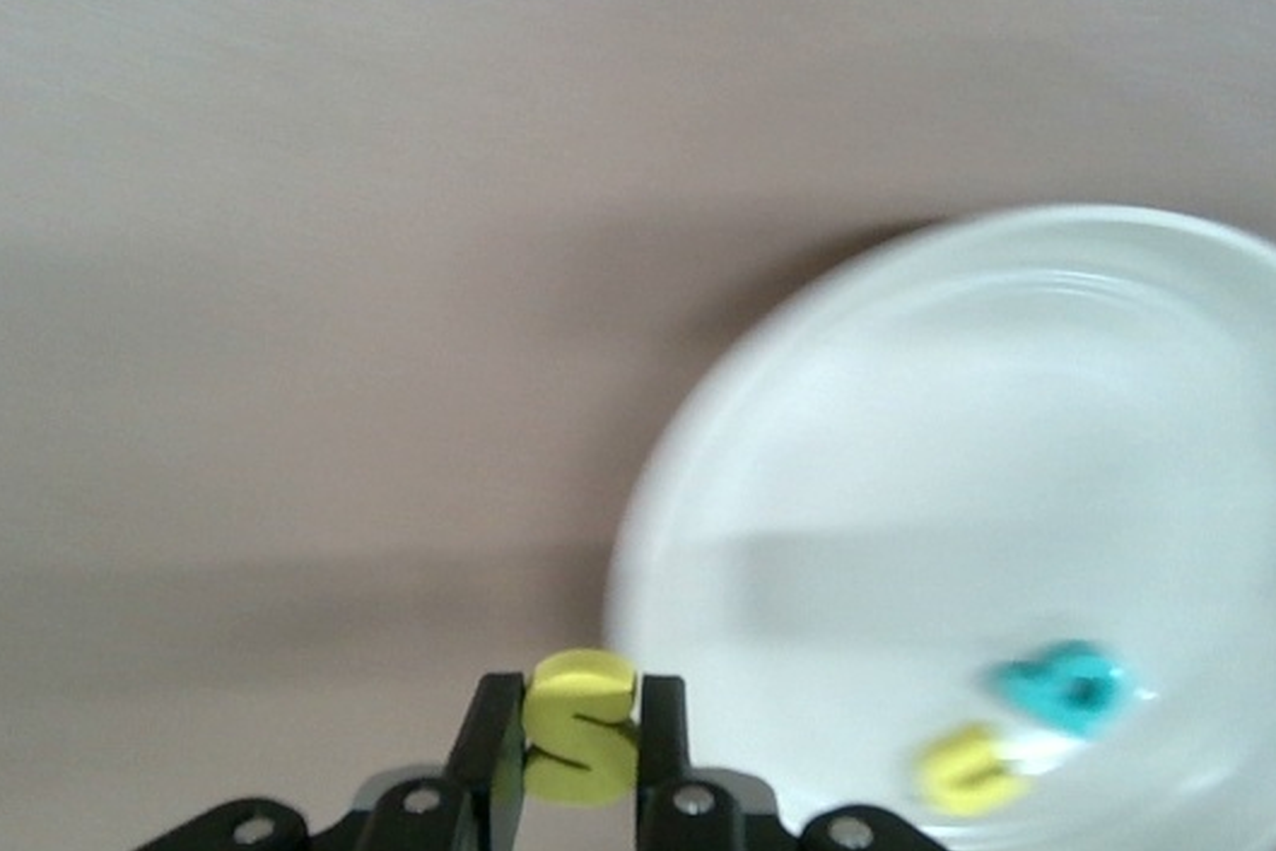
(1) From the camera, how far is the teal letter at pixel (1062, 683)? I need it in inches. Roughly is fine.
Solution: Around 10 inches.
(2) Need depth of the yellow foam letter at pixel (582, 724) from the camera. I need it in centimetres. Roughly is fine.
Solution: About 15 centimetres.
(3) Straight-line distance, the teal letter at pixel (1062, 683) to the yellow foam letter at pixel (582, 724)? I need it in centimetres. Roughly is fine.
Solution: They're about 16 centimetres apart.
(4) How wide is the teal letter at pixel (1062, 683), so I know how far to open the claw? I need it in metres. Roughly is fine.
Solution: About 0.03 metres, judging by the image.
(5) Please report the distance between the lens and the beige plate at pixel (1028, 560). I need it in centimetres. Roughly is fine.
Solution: 24 centimetres or so.
